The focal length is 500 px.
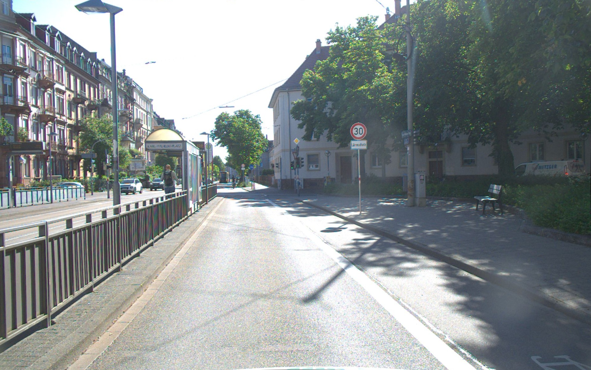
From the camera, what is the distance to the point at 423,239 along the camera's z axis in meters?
11.0

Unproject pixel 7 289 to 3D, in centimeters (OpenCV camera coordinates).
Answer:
(-232, 81, 394)

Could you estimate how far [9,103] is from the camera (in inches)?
1894

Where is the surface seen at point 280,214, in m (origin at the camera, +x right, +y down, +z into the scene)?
(-0.77, 1.21, 19.38)

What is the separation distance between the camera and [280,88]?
53.1 m

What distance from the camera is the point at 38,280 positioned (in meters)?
4.47

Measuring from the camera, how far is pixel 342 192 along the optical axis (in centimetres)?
3113

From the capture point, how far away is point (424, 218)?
49.3 feet

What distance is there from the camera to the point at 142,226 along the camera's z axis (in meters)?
9.11

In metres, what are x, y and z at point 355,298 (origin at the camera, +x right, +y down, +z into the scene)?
(0.70, 1.39, 6.28)

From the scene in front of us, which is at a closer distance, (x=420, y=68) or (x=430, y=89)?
(x=430, y=89)

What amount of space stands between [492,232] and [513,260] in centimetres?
275

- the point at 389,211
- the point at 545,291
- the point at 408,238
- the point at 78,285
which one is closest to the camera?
the point at 78,285

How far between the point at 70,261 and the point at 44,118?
2186 inches

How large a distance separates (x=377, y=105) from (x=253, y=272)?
2559 centimetres

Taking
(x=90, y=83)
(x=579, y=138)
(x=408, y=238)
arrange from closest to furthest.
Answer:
(x=408, y=238), (x=579, y=138), (x=90, y=83)

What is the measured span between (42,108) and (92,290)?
56303 mm

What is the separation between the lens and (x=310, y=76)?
44.8m

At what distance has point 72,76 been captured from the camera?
214 feet

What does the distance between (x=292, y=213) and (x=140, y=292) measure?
43.9 ft

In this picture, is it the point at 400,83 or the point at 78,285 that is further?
the point at 400,83

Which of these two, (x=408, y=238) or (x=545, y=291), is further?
(x=408, y=238)

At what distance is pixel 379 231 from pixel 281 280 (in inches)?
262
